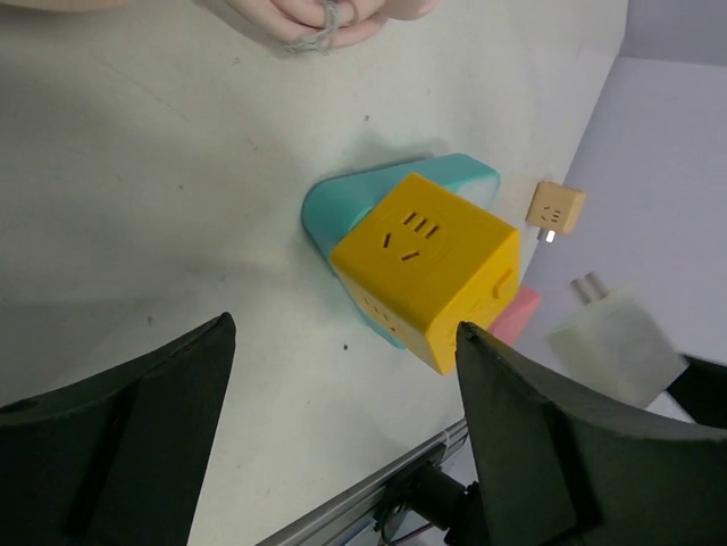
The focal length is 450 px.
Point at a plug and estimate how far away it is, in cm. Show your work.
Position in the image: (611, 347)
Edges: (578, 310), (657, 395)
Span in pixels = √((657 − 578)² + (395 − 310)²) = 116 px
Real span ≈ 6.2 cm
Depth = focal length × real span ÷ span in pixels = 450 × 6.2 ÷ 116 = 24.1 cm
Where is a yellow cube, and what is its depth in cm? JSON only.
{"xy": [427, 264], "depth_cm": 17.9}
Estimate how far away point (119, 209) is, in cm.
14.0
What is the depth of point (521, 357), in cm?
10.8
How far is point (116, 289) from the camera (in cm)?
15.0
